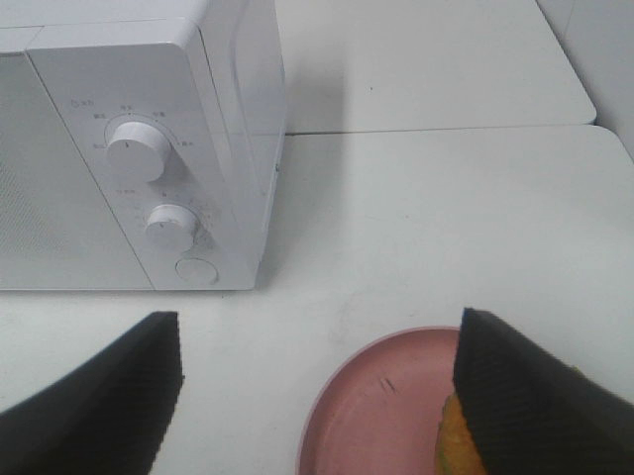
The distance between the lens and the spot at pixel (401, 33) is 77.7 centimeters.
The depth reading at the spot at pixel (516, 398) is 9.0 centimeters.
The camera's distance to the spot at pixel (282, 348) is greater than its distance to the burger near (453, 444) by 13.8 centimeters.
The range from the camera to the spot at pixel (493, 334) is 10.2 centimeters.
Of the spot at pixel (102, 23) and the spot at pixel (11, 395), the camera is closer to the spot at pixel (102, 23).
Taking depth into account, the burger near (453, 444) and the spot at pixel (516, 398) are 22.1 centimeters apart.
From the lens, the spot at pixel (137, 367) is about 9.3 centimeters away.
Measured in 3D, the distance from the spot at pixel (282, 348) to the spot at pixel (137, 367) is 34.0 centimeters.
